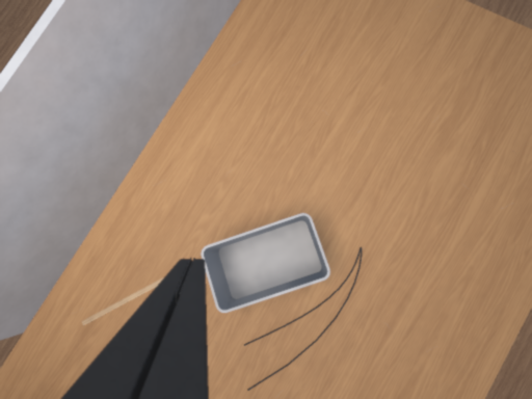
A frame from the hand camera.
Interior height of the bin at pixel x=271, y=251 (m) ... 0.103
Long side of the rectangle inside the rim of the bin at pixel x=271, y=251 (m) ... 0.176
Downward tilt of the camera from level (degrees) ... 80
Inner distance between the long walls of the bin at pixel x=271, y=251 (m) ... 0.100
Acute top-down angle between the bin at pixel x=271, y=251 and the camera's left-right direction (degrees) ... 18
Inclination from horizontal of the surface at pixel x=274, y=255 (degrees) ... 0
